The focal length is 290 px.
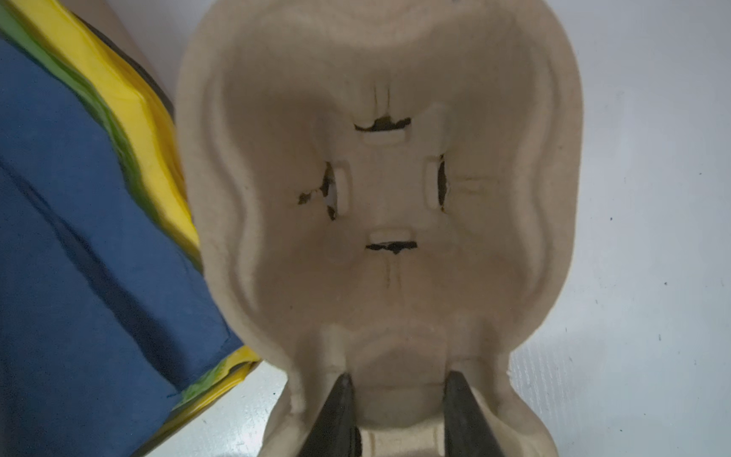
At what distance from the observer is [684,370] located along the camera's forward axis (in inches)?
7.31

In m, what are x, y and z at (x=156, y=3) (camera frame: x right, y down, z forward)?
(-0.107, -0.108, 0.149)

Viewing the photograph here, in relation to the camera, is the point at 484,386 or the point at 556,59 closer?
the point at 556,59

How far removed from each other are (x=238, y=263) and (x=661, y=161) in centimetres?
24.6

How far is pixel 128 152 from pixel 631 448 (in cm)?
32.6

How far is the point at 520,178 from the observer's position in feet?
0.251

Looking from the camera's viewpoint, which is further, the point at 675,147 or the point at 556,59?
the point at 675,147

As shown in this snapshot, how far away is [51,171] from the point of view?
10.1cm

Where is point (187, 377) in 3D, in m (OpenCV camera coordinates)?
(-0.068, 0.053, 0.112)

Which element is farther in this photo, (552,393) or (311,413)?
(552,393)

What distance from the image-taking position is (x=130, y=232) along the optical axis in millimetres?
107

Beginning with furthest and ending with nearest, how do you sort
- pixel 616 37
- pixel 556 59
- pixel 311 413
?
pixel 616 37 → pixel 311 413 → pixel 556 59

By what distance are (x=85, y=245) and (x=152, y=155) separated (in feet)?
0.125

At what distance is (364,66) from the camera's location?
8.1cm

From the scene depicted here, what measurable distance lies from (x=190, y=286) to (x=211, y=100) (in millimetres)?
69

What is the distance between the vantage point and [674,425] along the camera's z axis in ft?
0.620

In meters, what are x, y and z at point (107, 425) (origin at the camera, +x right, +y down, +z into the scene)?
(-0.091, 0.065, 0.104)

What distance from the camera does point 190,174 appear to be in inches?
2.94

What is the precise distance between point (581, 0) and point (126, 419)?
0.292 metres

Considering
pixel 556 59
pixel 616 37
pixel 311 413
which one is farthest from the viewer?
pixel 616 37

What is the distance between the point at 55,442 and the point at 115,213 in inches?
2.85

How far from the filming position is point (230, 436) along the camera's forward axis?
0.177m

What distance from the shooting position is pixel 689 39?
167 mm
